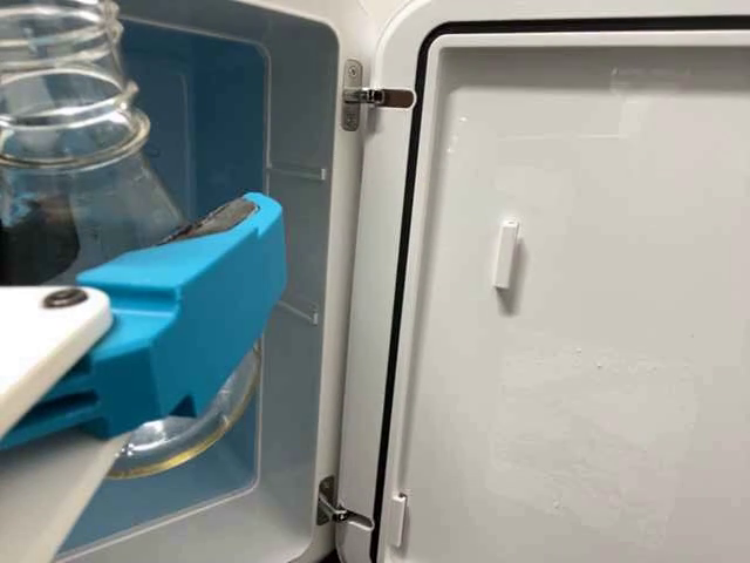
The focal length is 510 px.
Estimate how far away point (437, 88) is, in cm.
26.2
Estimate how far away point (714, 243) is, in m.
0.222
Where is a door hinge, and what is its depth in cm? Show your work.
Location: (355, 96)
Edge pixels: (342, 94), (414, 98)
Apparent size = √((414 − 342)² + (98 − 94)²) = 72 px
Real size ≈ 4.1 cm
Depth = focal length × real size / apparent size = 510 × 4.1 / 72 = 29.0 cm
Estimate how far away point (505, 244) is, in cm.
26.1
